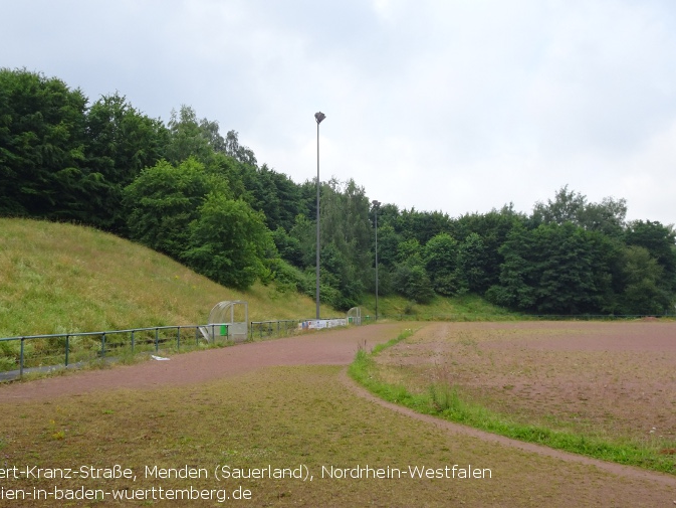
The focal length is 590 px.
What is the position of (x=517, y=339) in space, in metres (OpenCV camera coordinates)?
(9.89, 4.71, 32.78)

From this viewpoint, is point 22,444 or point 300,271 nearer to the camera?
point 22,444

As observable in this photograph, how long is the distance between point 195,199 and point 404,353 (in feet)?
110

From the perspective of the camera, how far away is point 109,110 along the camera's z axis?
5591cm

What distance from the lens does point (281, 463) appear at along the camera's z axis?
6278 millimetres

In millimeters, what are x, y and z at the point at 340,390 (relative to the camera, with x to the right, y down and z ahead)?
(37, 2853, 12268)

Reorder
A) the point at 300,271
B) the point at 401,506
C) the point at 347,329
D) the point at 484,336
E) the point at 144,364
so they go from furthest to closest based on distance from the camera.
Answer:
the point at 300,271
the point at 347,329
the point at 484,336
the point at 144,364
the point at 401,506

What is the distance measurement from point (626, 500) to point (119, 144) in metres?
57.3

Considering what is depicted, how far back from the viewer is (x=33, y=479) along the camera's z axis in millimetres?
5351

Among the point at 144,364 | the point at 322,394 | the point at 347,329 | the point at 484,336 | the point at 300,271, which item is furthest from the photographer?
the point at 300,271

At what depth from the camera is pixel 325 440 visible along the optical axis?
7.46m

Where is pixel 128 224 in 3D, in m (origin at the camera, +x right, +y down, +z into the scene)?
(-18.60, -2.57, 51.32)

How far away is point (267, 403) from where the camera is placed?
10.2 metres

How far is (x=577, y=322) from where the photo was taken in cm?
6874

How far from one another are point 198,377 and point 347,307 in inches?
2244

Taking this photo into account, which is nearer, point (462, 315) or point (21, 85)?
point (21, 85)

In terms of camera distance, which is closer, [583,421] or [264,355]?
[583,421]

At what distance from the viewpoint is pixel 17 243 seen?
110 ft

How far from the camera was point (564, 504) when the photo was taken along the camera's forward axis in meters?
5.21

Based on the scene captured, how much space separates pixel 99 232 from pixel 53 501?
148 feet

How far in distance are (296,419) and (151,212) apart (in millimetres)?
44614

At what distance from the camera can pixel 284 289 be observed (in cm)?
5971

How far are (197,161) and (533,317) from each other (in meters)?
48.9
